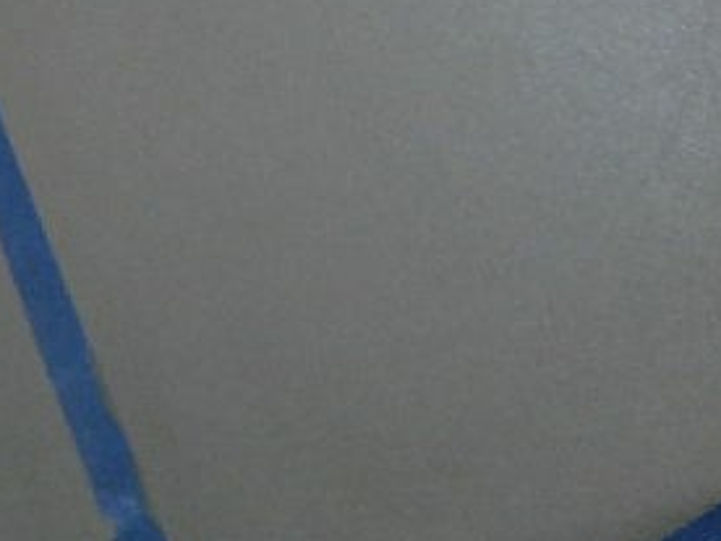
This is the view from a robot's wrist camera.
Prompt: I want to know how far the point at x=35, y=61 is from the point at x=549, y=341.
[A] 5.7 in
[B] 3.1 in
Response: A

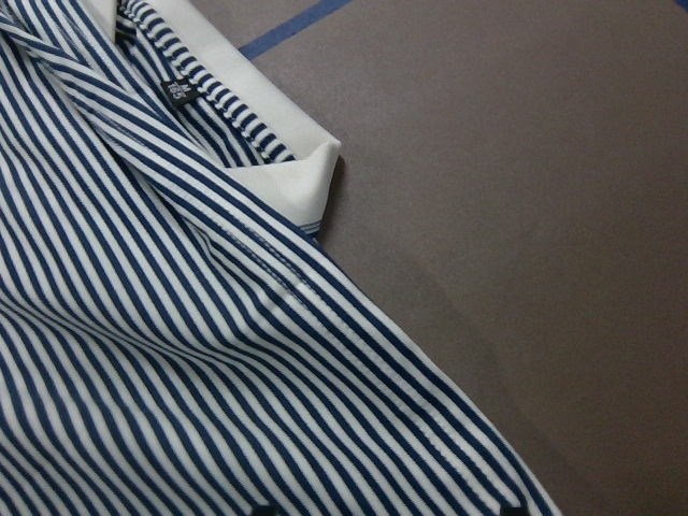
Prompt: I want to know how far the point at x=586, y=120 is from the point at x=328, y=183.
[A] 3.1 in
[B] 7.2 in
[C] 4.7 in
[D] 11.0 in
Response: C

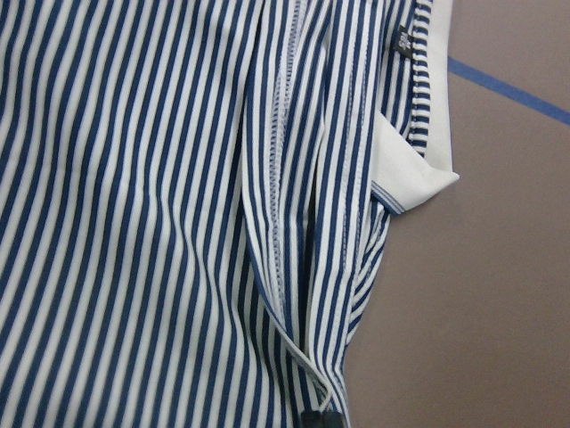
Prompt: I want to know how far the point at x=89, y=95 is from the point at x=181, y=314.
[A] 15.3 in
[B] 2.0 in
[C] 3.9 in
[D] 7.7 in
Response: C

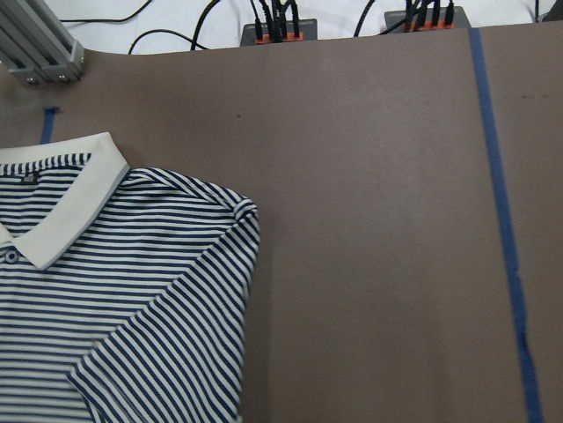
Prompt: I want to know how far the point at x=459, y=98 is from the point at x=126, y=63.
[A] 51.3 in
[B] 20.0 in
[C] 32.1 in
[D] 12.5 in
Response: D

